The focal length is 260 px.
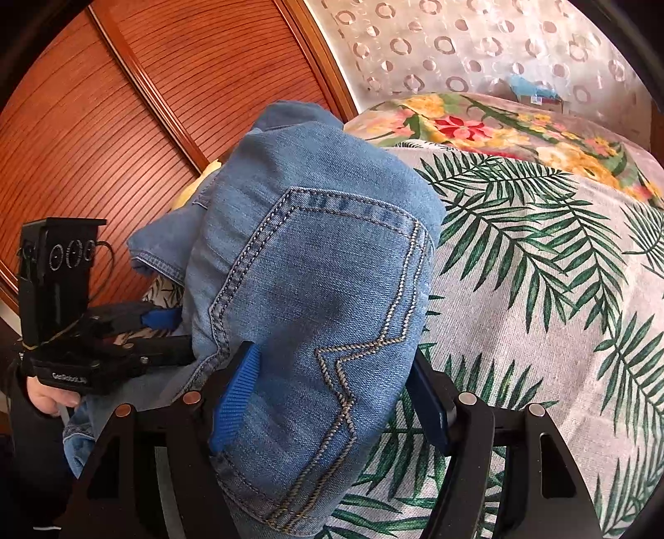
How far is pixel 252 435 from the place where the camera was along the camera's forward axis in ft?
0.278

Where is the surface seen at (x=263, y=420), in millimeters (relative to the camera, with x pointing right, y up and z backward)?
(-26, -53, -89)

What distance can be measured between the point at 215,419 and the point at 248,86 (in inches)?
36.06

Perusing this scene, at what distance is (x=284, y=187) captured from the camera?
12.5cm

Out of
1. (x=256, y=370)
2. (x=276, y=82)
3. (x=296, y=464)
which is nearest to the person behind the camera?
(x=296, y=464)

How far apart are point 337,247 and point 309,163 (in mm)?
53

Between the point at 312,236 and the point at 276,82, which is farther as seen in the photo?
the point at 276,82

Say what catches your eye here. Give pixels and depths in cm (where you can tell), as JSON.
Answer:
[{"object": "palm-leaf cover", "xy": [540, 290]}, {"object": "wooden wardrobe", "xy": [125, 125]}, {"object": "floral blanket", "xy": [498, 129], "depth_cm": 55.8}, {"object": "jeans", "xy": [316, 299], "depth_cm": 10.4}]

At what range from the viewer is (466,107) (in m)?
0.659

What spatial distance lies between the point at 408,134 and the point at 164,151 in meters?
0.681

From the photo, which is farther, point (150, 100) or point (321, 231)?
point (150, 100)

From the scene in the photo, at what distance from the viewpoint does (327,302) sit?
10.1 centimetres

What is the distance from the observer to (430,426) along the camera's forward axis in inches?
2.75

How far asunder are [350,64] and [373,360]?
205.3 cm

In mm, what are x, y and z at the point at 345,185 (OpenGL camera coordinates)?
(8, 48, -117)

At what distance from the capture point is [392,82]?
133.2 centimetres

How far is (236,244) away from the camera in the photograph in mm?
125

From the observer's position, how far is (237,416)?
0.080m
